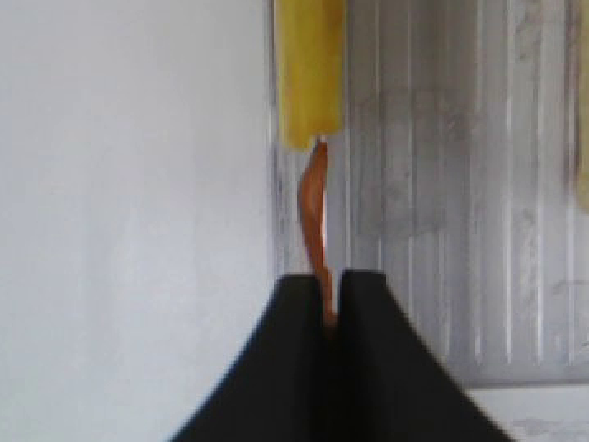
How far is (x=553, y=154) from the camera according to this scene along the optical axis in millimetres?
284

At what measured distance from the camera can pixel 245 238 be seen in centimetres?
28.8

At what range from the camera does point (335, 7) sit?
26.1cm

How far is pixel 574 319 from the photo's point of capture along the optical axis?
29.6 cm

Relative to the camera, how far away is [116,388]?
0.973ft

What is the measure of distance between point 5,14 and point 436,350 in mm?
188

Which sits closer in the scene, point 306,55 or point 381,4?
point 306,55

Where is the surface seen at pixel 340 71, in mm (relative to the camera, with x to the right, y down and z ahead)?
(16, -51, 276)

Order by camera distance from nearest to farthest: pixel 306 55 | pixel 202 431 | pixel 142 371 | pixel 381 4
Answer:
pixel 202 431 < pixel 306 55 < pixel 381 4 < pixel 142 371

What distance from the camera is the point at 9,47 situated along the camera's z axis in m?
0.273

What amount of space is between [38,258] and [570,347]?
189 mm

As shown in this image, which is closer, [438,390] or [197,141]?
[438,390]

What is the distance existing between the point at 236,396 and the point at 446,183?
0.209m

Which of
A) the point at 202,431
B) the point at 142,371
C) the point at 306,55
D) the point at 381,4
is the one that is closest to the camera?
the point at 202,431

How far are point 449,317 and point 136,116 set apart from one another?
13.1 cm

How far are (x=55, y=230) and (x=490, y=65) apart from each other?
161 mm

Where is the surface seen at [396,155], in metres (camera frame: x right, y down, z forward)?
(0.036, -0.023, 0.283)

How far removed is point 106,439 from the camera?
300 mm

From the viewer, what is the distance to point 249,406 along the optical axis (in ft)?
0.280

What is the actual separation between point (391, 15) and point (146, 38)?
8.4 cm

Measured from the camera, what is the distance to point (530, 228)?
28.9cm

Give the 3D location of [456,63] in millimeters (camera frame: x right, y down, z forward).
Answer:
(56, -55, 277)
